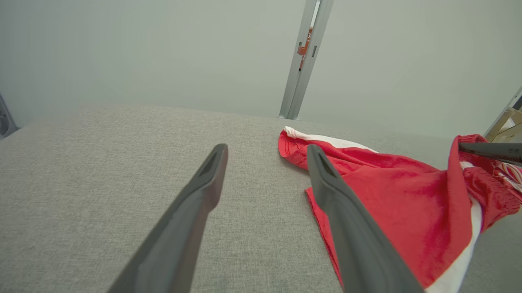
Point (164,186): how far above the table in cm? 0.0 cm
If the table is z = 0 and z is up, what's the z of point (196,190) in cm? 11.9 cm
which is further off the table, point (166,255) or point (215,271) point (166,255)
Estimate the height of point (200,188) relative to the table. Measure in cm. 11.9 cm
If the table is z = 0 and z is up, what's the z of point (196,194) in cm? 11.9 cm
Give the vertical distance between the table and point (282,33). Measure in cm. 13.4 cm
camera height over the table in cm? 17.9 cm
